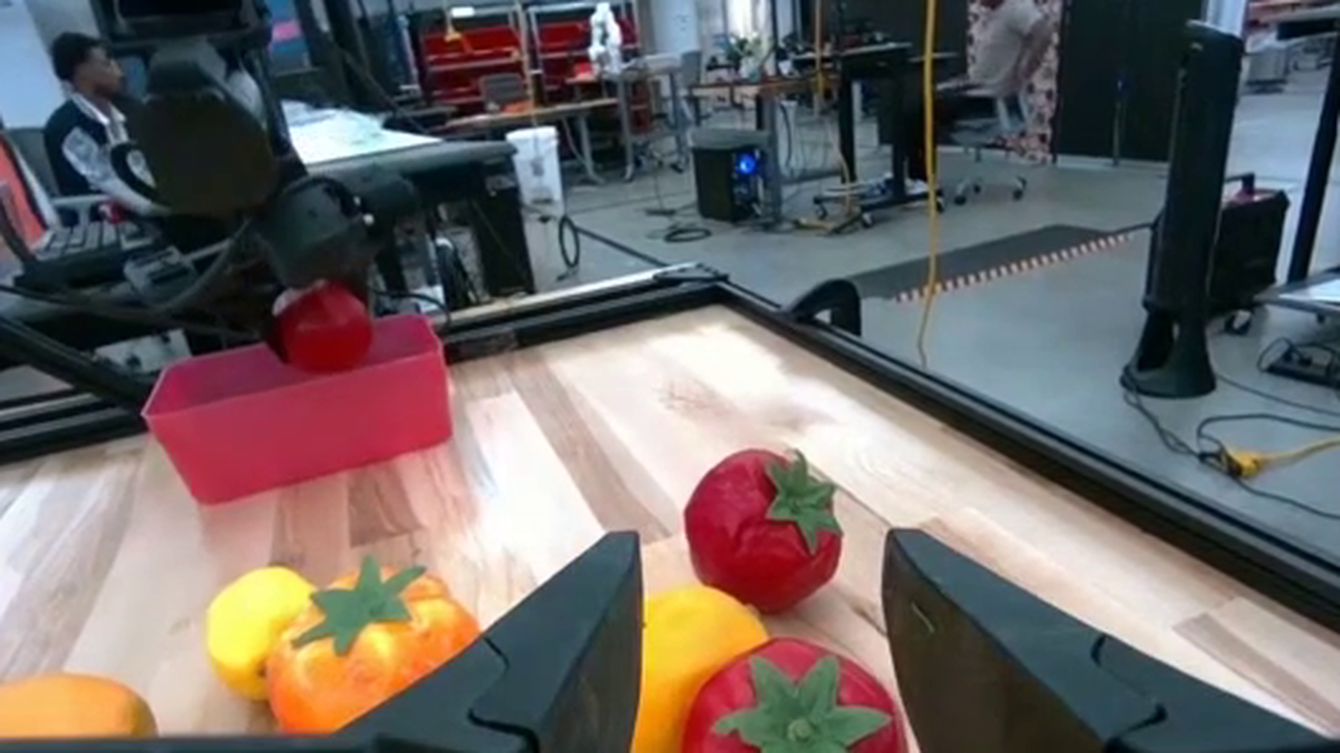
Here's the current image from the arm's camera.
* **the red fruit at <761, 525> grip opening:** 0.065 meters
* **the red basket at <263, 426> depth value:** 0.519 meters
